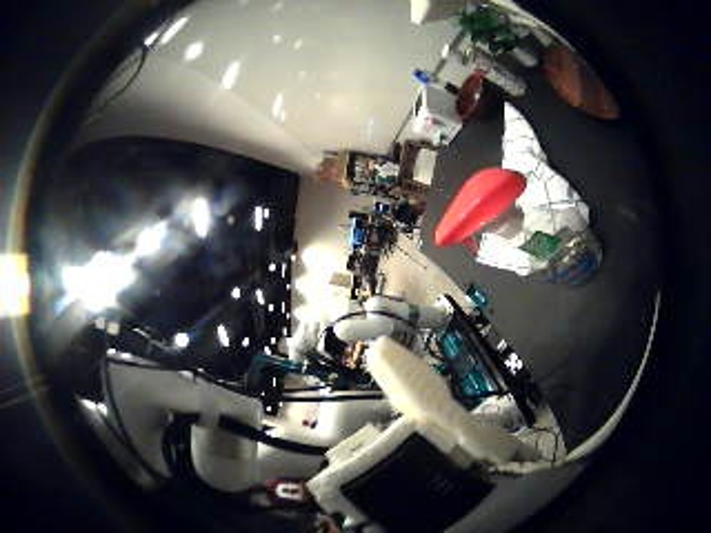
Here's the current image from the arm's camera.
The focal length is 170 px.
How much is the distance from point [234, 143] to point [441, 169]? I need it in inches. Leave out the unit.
122.3

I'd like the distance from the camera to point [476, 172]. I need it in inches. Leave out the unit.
17.0

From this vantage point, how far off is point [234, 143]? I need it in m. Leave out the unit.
2.014

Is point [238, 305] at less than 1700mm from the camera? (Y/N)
N

